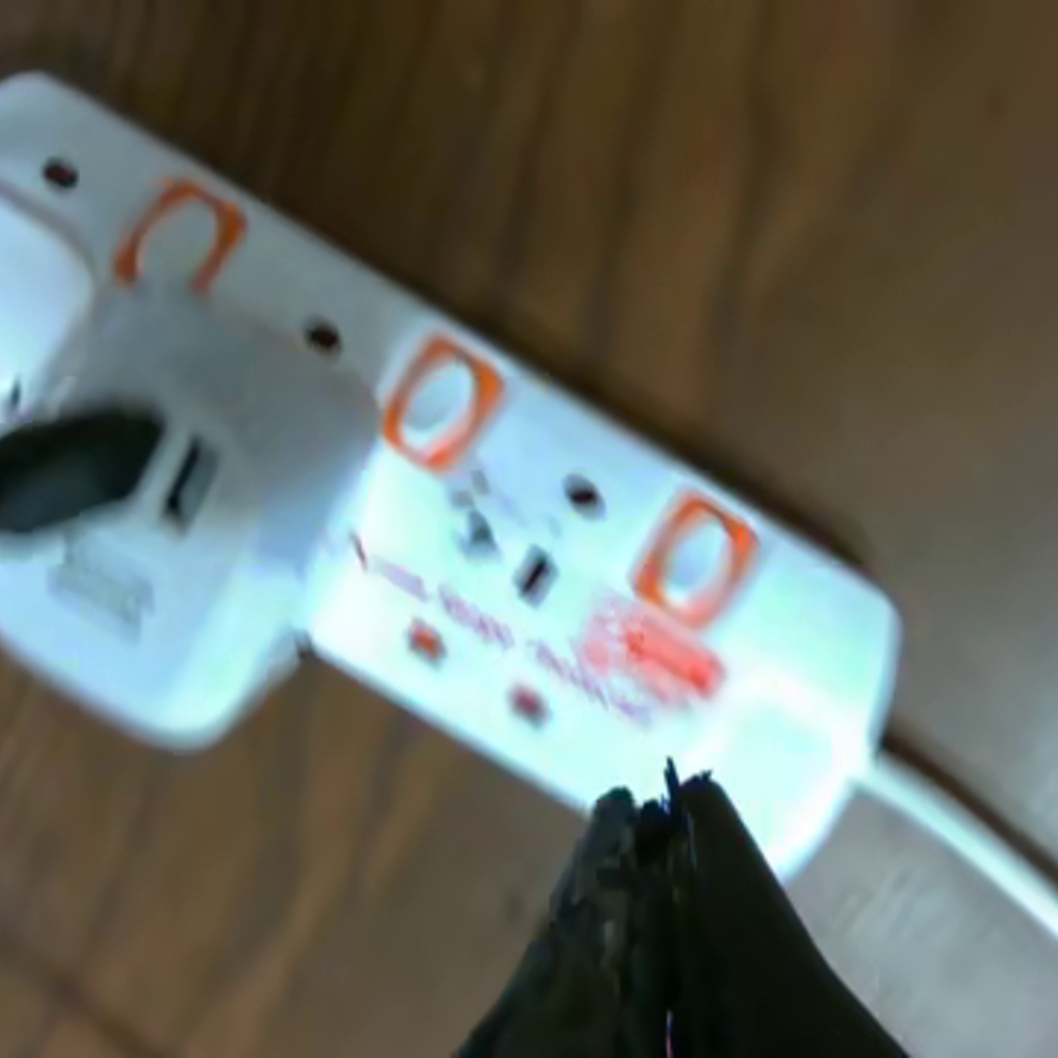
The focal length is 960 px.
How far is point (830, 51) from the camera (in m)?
0.18
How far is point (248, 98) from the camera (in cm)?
18.5
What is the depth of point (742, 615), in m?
0.18
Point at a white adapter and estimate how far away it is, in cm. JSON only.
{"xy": [145, 603], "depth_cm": 14.7}
